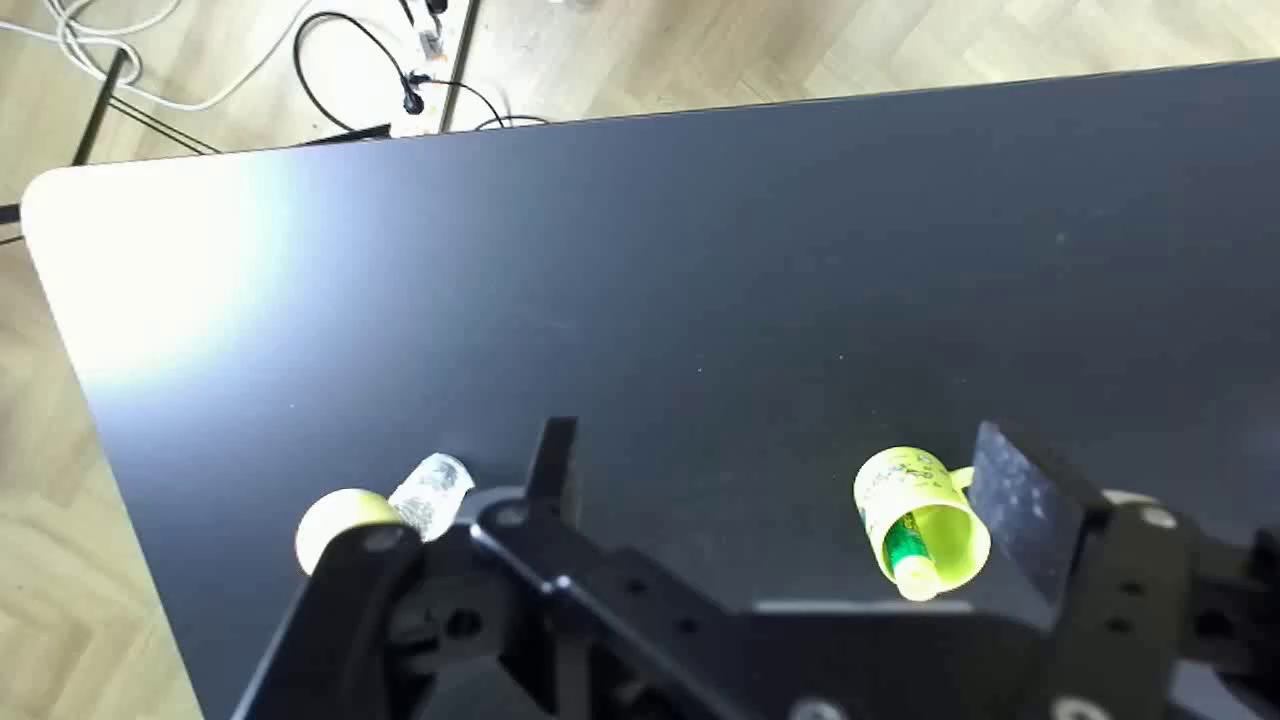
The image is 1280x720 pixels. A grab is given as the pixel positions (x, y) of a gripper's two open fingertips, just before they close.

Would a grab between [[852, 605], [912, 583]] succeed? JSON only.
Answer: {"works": false, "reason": "finger_hits_object"}

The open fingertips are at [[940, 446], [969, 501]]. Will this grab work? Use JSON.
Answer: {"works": false, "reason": "slips"}

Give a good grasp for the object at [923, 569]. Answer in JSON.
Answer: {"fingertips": [[864, 557], [932, 532]]}

